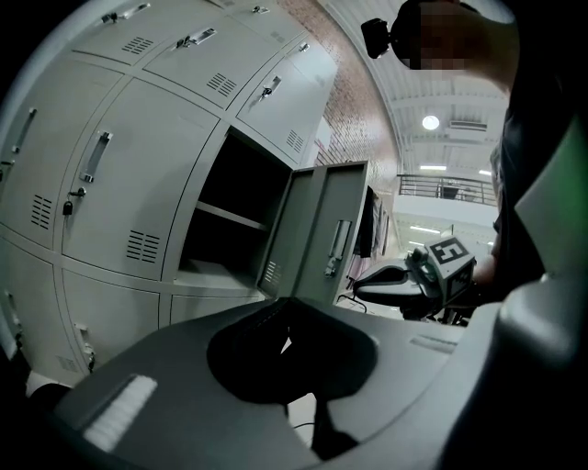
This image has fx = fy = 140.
How far do you reckon point <402, 213> is from point <284, 260> in inches? Answer in a sentence. It comes to 194.0 inches.
How far do you reckon point <405, 124> is from point <182, 127> in inches? Answer in a sentence. It comes to 200.6 inches.
How far do you reckon point <183, 202> is from point <188, 209> in inches? Answer in a sentence. It comes to 0.8 inches.
Give me the depth of point <405, 124>. In inches, please. Tell me briefly. Looks like 104.5 inches.
Need depth of point <182, 127> from the camera. In inches, please. Tell me briefly. 8.3 inches.
Quick one: depth of point <270, 276> in inches? Tell me briefly. Approximately 16.8 inches.
Compute the depth of point <284, 260> in camera coordinates. In inches, please. Tell me briefly. Looks like 16.2 inches.
